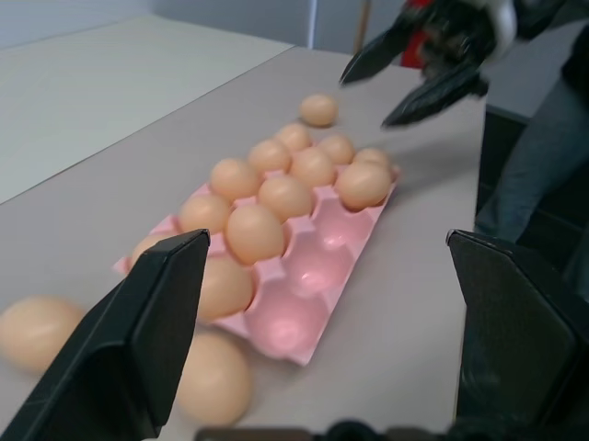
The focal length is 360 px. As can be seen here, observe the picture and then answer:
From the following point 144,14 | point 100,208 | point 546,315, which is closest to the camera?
point 546,315

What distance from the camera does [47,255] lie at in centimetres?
25.9

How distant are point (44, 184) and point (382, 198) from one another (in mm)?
298

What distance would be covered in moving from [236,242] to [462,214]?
0.725 feet

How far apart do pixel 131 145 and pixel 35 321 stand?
0.245 metres

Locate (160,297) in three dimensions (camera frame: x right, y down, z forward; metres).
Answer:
(-0.025, 0.014, 0.068)

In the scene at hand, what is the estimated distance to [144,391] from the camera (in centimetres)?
6.3

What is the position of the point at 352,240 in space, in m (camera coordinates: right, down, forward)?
(0.044, 0.014, 0.279)

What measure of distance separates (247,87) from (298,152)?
0.256m

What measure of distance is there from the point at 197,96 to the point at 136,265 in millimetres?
480

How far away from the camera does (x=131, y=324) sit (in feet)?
0.197

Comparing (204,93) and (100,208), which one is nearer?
(100,208)

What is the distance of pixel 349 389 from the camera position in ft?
0.665

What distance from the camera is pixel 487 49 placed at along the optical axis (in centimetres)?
27.8

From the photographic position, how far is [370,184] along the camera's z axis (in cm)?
28.0

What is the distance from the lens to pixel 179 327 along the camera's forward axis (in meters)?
0.079

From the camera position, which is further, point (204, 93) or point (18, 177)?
point (204, 93)

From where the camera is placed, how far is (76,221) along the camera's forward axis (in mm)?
289

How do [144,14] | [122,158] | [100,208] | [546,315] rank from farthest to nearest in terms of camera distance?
[144,14], [122,158], [100,208], [546,315]

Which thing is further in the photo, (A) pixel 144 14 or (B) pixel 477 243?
(A) pixel 144 14

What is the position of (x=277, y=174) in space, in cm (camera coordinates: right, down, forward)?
(-1.4, -4.0, 30.3)

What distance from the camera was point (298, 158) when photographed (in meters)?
0.306

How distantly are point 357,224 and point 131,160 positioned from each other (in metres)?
0.238
